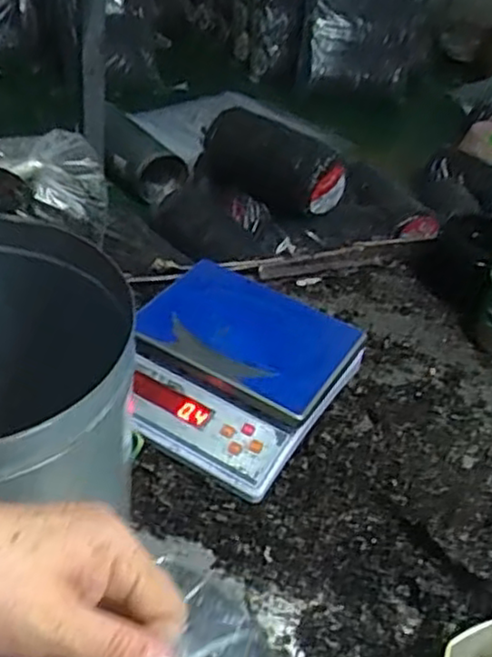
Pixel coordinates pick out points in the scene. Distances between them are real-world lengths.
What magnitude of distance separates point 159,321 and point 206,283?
11.8 centimetres

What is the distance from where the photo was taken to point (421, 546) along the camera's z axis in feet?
2.643

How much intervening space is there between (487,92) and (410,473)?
199.2 cm

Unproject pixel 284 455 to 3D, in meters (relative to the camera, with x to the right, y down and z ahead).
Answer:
(0.047, 0.154, 0.845)

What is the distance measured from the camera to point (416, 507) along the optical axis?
0.848m

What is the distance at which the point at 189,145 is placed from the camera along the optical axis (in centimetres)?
250.7

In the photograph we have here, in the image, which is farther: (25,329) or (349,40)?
(349,40)

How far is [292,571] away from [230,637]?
1.616 ft

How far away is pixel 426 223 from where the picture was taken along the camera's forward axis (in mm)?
1994

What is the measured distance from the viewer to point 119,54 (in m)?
2.723

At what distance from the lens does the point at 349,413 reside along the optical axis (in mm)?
981

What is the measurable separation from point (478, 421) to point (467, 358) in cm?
12.9

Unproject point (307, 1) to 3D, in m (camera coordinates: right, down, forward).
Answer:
(0.209, -1.113, 2.484)

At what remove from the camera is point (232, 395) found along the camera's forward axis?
0.881 meters

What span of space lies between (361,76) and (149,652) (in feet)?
8.648

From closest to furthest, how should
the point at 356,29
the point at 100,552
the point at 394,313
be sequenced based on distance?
the point at 100,552, the point at 394,313, the point at 356,29

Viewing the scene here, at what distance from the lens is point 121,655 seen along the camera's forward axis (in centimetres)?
27.2

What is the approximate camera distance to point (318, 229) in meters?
1.999

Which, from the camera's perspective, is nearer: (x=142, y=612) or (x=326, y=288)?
(x=142, y=612)

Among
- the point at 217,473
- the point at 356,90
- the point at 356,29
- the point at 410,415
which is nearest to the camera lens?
the point at 217,473

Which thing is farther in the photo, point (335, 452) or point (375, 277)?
point (375, 277)

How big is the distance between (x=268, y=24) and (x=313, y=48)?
20.4cm

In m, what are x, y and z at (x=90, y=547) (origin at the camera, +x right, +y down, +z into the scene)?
(-0.063, 0.089, 0.279)
